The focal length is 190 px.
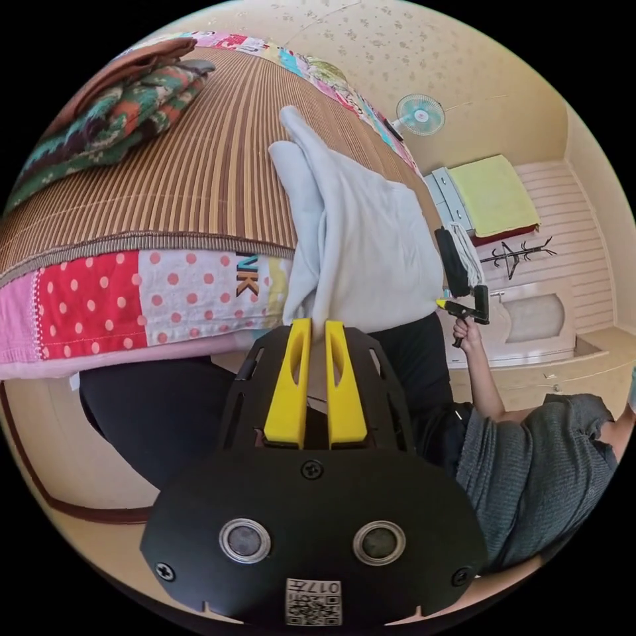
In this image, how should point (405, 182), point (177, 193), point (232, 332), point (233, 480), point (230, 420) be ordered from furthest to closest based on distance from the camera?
point (405, 182) → point (232, 332) → point (177, 193) → point (230, 420) → point (233, 480)

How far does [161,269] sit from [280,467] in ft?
0.54

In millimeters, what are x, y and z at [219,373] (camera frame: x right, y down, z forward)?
(-107, 51, 177)

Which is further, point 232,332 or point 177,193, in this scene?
point 232,332

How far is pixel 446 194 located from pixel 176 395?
8.926 ft

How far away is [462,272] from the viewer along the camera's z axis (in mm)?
799

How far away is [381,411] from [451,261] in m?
1.07

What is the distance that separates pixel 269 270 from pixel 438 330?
0.64 meters

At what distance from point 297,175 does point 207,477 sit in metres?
0.26

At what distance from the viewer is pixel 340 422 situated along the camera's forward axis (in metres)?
0.07

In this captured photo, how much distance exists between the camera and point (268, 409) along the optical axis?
0.07 metres

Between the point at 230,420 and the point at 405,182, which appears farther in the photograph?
the point at 405,182

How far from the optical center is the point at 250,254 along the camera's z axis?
0.17 m

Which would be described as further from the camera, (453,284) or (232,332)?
(453,284)

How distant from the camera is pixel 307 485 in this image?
4.2 centimetres

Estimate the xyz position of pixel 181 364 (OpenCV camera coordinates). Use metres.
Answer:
(-0.130, 0.036, 0.143)

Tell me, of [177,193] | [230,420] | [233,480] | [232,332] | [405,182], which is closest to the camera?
[233,480]

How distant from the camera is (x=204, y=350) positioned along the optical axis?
0.17 meters

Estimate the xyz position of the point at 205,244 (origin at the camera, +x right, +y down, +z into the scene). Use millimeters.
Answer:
(-101, -71, 136)

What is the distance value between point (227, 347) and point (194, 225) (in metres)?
0.13

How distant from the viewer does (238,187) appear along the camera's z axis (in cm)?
16.0

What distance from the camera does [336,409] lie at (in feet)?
0.23

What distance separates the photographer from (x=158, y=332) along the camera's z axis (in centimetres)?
12.4
